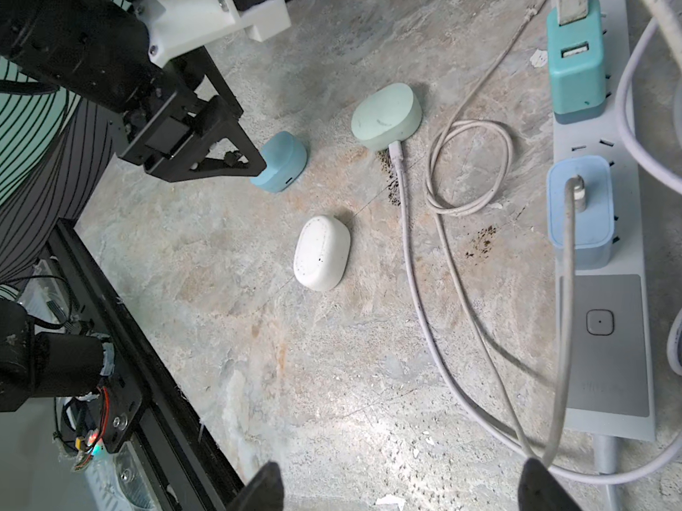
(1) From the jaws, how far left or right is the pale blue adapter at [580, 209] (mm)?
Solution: right: 83
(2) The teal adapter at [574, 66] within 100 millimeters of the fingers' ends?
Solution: no
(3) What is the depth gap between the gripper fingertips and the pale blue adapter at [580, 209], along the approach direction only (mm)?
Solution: 100
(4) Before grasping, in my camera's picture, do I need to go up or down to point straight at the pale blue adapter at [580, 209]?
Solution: up
